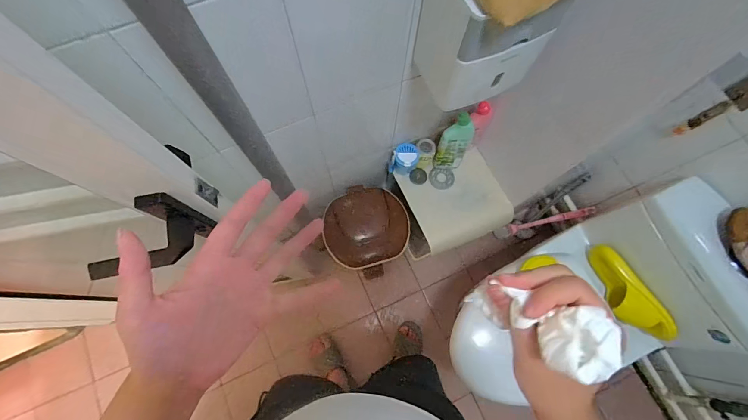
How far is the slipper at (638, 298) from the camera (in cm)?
91.4
